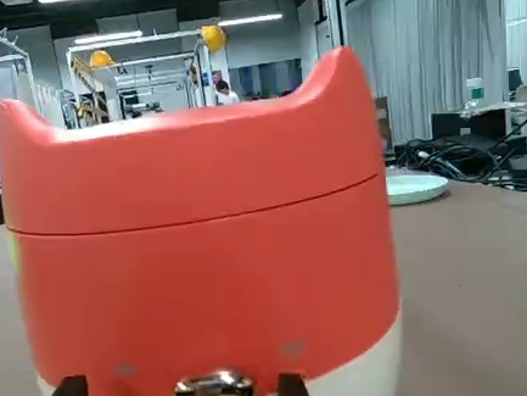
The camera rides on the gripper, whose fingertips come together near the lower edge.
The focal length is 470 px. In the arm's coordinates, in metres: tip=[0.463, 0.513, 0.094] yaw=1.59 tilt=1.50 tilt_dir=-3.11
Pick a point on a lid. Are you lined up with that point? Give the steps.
Lid: pixel (212, 162)
Where the gripper would land, going straight down: (186, 387)
Gap right in the picture ≈ 0.019 m
Gap up in the picture ≈ -0.001 m
Picture right, in the arm's axes = (cos(yaw), sin(yaw)) = (cos(1.59), sin(1.59)) = (-0.019, 1.000)
Picture up, in the arm's axes = (-sin(yaw), cos(yaw)) = (-1.000, -0.019)
Move = gap right × picture right + gap up × picture up = 0.019 × (-0.019, 1.000) + (-0.001) × (-1.000, -0.019) = (0.001, 0.019) m
Goal = tip + move = (0.463, 0.513) + (0.001, 0.019) = (0.464, 0.532) m
Length of the move = √(0.001² + 0.019²) = 0.019 m
Lined up (within 0.02 m)? 0.019 < 0.02, so yes
